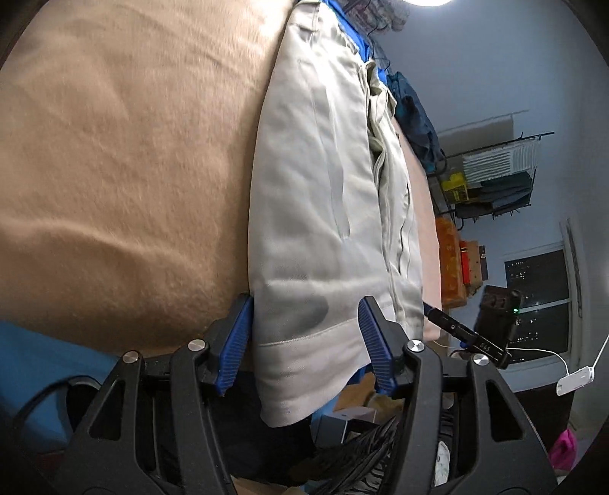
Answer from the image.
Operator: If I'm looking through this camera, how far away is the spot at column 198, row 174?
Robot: It's roughly 116 millimeters from the lens.
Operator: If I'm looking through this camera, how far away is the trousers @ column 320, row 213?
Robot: It's roughly 147 millimeters from the lens.
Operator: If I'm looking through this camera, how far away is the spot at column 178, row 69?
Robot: It's roughly 106 millimeters from the lens.
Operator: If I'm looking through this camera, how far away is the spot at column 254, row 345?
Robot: It's roughly 108 millimeters from the lens.
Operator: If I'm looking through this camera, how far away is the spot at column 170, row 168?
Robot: It's roughly 103 millimeters from the lens.
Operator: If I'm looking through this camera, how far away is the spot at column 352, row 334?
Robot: It's roughly 149 millimeters from the lens.
